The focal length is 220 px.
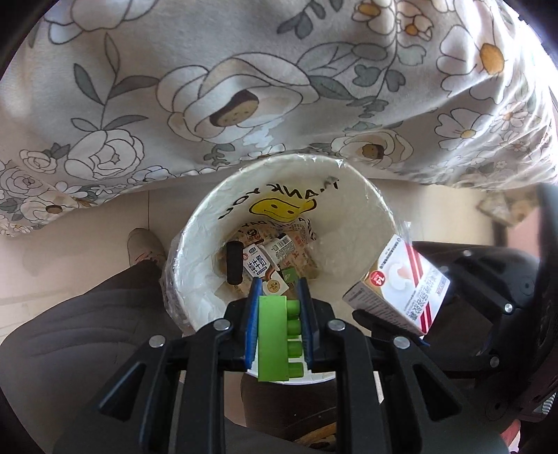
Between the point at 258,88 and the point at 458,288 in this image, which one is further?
the point at 458,288

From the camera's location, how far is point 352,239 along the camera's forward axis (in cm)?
29.7

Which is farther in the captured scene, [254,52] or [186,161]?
[186,161]

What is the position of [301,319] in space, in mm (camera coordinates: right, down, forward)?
(9, 41, 96)

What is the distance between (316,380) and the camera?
19.1 cm

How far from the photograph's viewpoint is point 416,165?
193 mm

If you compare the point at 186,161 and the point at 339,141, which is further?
the point at 339,141

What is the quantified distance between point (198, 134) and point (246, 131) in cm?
3.2

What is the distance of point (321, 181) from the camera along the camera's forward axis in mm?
256

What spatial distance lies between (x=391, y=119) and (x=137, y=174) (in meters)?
0.203

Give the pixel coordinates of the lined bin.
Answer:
(209,223)

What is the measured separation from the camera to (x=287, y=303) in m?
0.103

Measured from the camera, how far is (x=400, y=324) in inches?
4.11

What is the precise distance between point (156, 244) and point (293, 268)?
308 mm

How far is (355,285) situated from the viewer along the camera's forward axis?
11.7 cm

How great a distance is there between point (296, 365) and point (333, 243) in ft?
0.890

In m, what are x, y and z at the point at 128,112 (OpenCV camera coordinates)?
(-0.077, -0.061, 0.074)

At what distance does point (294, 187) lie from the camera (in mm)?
274
